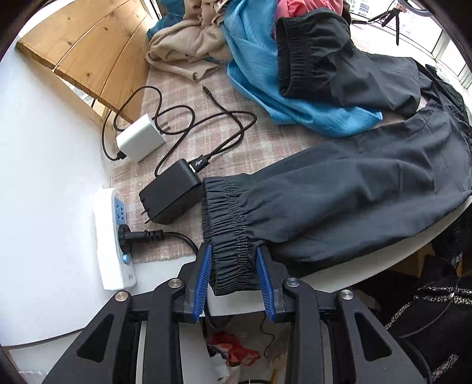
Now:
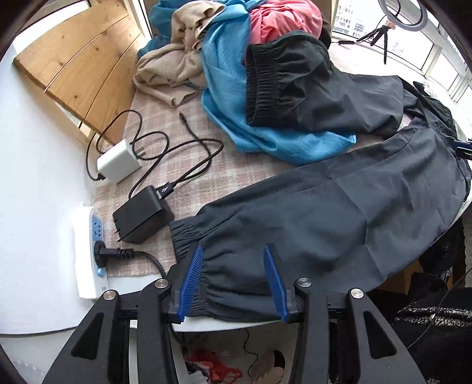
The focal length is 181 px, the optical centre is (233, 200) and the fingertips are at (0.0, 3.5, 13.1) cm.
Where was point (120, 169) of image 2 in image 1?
[142, 145]
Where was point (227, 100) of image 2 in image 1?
[258, 72]
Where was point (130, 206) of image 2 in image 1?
[159, 183]
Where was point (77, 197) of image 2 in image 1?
[96, 179]
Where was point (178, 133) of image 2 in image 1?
[203, 106]
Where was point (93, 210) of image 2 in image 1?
[115, 191]
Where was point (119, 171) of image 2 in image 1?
[141, 148]
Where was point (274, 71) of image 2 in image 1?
[306, 45]
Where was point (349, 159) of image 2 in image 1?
[376, 135]
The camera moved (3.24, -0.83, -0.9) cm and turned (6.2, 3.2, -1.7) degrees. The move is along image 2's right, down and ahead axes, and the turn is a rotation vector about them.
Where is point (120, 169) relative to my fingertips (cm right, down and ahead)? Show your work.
Match in image 1: (142, 145)
Lens distortion: too large to triangulate
Depth by eye: about 22.3 cm
Right of the camera: about -16.3 cm
Down from the camera: about -4.5 cm
Offset = (right, down, depth) - fingertips = (-16.3, -4.5, 22.3) - (0.0, 3.5, 13.1) = (-16.3, -8.0, 9.2) cm
Between the fingers? no
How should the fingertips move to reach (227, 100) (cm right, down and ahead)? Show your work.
Match in image 1: (258, 72)
Lens distortion: too large to triangulate
Depth by eye: about 20.4 cm
Right of the camera: about -0.7 cm
Down from the camera: about -12.5 cm
Offset = (right, down, depth) - fingertips = (-0.7, -12.5, 20.4) - (0.0, 3.5, 13.1) = (-0.7, -16.0, 7.3) cm
Between the fingers? no
